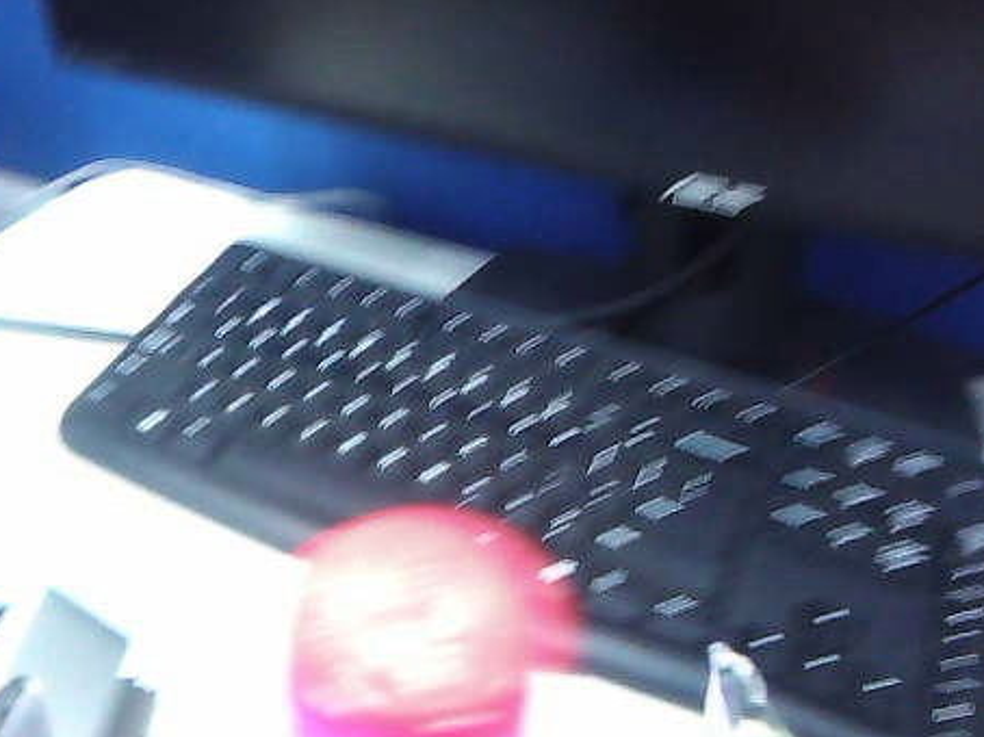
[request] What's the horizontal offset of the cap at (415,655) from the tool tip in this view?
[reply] Right by 0.3 cm.
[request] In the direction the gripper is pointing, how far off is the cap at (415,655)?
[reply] About 1.0 cm.
